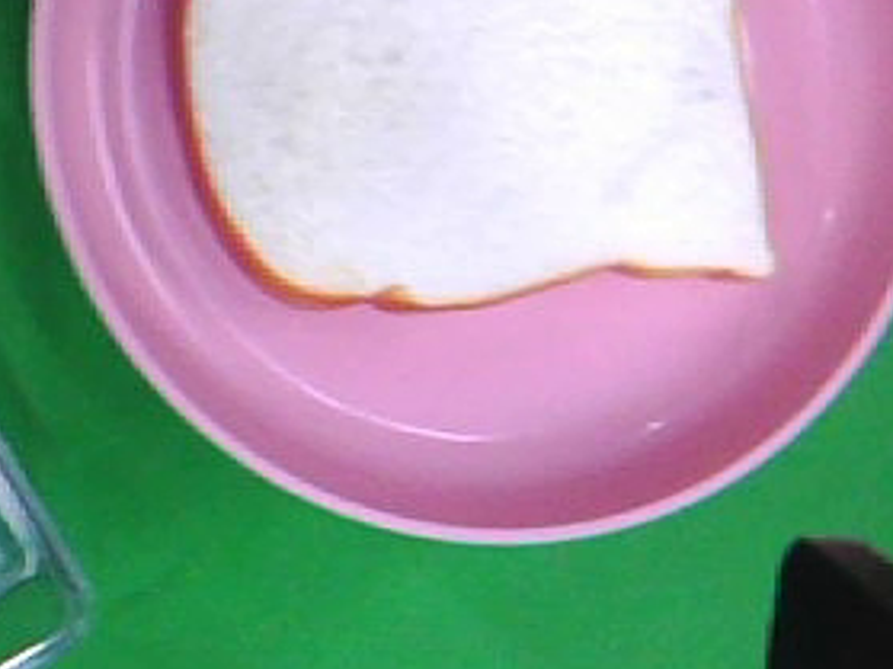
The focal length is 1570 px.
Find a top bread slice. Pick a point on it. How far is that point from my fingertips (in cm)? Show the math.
Where the fingertips would meet: pixel (230, 661), depth ≈ 12.1 cm
Top bread slice: pixel (462, 62), depth ≈ 35.3 cm
Ahead = object depth - fingertip depth = 35.3 - 12.1 = 23.2 cm
Right of the fingertips ≈ 5.2 cm
Down from the fingertips ≈ -7.3 cm
Total distance = √(ahead² + right² + down²) = √(23.2² + 5.2² + (-7.3)²) = 24.9 cm
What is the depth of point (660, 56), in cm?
36.0
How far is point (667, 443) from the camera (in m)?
0.369
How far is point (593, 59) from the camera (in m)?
0.357
